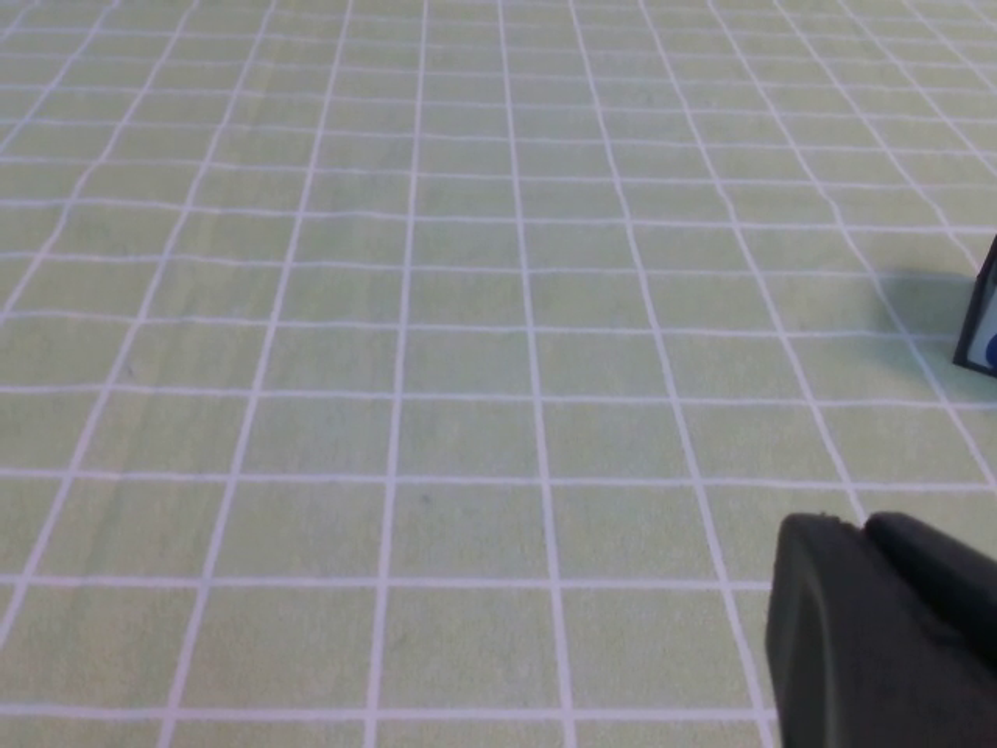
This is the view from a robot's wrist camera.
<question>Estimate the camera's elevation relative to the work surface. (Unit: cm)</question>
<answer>21.3</answer>
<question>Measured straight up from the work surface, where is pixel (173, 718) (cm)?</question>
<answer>0.0</answer>
